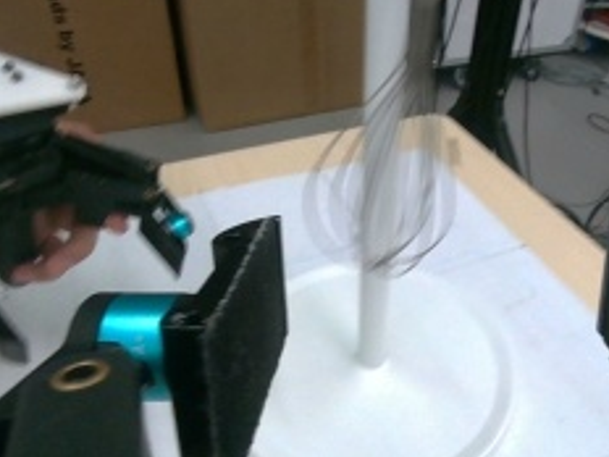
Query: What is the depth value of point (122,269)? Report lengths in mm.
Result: 512
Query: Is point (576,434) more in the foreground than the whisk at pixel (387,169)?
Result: nope
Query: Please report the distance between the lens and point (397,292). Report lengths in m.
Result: 0.459
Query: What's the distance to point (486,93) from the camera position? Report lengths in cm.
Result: 136.0
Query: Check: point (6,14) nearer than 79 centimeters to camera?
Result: nope
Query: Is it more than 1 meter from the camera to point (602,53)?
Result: yep
